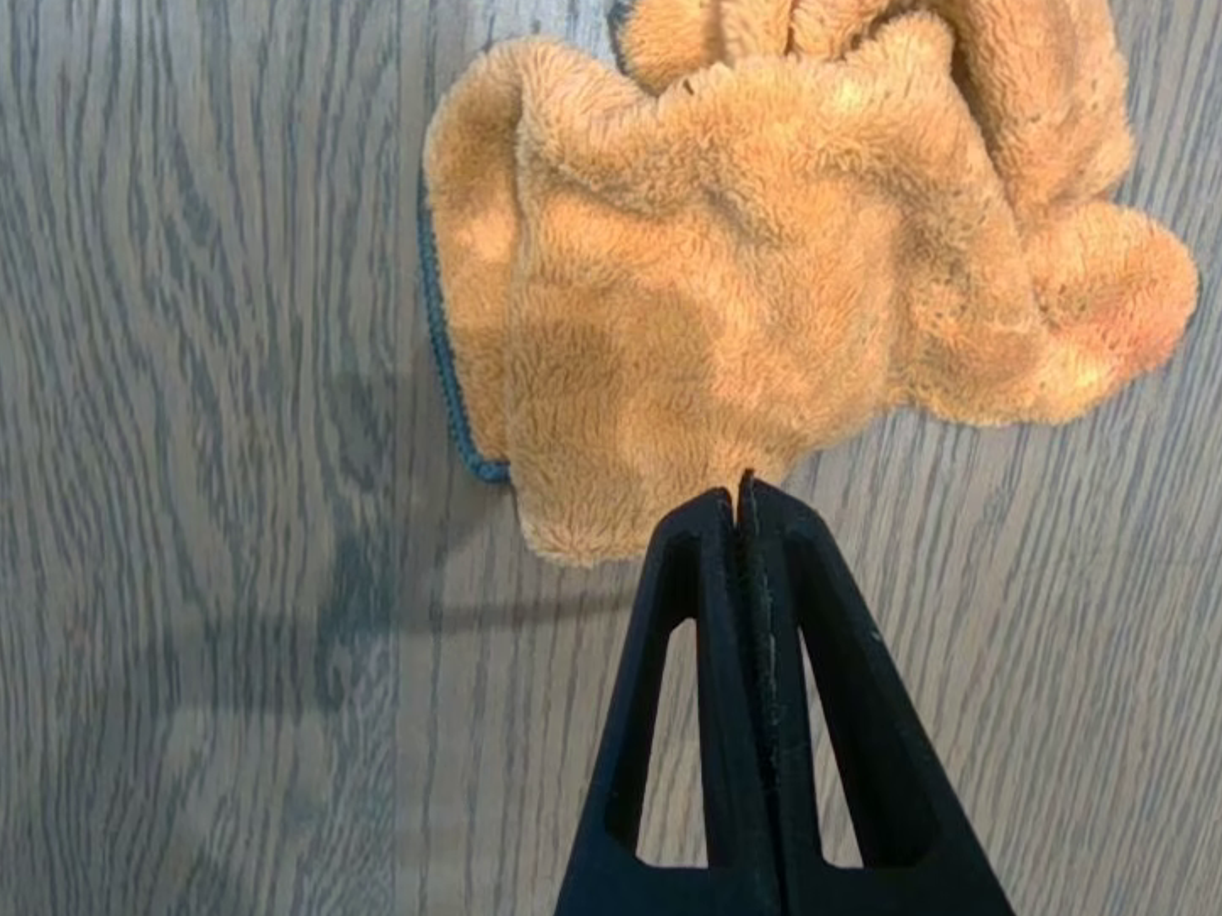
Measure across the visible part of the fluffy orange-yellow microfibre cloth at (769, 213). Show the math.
Physical size ≈ 16.9 cm
Edge pixels: (431, 318), (1122, 105)
Size in pixels = √((1122 − 431)² + (318 − 105)²) = 723 px
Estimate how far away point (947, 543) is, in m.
0.299
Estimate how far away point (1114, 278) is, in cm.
25.8
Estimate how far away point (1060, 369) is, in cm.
26.6
